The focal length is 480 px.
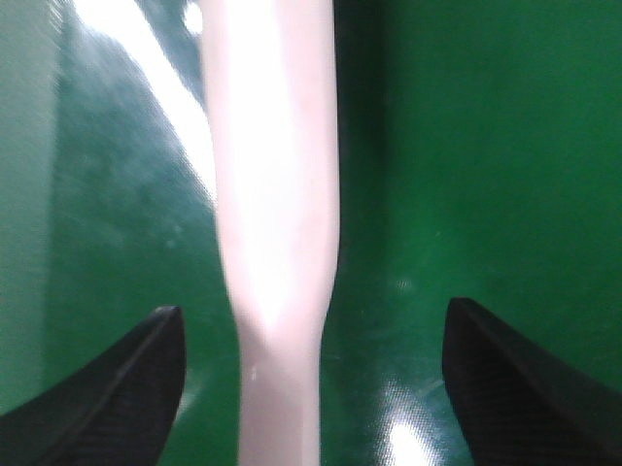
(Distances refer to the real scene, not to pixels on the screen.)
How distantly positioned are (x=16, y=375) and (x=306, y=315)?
157 millimetres

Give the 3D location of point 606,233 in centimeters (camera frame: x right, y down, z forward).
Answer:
(11.7, 0.6, 19.2)

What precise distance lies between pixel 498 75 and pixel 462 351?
0.418 feet

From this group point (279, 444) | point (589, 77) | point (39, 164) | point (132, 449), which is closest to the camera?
point (132, 449)

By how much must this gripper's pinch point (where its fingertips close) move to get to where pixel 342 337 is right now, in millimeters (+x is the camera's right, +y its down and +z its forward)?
(13, 21, 85)

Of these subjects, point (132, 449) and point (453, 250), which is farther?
point (453, 250)

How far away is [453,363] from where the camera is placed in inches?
4.40

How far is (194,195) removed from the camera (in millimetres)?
205

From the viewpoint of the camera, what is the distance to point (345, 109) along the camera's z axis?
0.197m

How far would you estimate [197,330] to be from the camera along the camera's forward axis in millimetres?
210

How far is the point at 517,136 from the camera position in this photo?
0.192 m

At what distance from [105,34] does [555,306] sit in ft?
0.712

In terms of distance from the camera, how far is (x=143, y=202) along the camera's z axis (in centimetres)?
20.8

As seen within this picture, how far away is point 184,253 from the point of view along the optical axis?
208mm

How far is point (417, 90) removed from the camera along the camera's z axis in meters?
0.194

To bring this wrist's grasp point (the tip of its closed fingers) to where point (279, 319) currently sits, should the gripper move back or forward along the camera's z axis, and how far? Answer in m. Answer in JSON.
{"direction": "forward", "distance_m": 0.022}

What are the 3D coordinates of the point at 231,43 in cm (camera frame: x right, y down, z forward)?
(-2.3, -5.1, 14.2)

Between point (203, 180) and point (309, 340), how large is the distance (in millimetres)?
90

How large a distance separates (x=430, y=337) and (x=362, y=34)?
12.8cm

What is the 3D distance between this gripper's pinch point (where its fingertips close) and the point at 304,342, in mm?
26

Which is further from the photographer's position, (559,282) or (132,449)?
(559,282)

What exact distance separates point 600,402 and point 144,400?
8.0cm

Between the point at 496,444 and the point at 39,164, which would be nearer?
the point at 496,444

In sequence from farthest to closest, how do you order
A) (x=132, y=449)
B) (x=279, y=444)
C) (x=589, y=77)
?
(x=589, y=77)
(x=279, y=444)
(x=132, y=449)

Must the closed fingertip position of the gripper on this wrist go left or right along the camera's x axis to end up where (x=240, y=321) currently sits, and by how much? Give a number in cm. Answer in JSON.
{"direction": "left", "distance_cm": 2.1}

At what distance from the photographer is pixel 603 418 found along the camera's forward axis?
0.071 m

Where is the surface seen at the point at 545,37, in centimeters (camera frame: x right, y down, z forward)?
(9.1, -7.0, 18.9)
